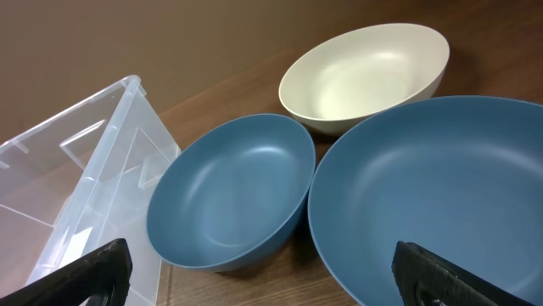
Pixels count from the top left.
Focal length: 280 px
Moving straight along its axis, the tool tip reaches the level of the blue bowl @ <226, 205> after 21 cm.
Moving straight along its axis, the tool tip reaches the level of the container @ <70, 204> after 11 cm.
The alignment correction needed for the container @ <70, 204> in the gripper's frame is 16 cm left and 6 cm down.
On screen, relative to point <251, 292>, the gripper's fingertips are higher.
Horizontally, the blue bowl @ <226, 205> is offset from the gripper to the left.
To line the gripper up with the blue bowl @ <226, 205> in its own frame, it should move 5 cm left and 13 cm down.
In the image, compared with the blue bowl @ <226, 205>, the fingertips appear lower.
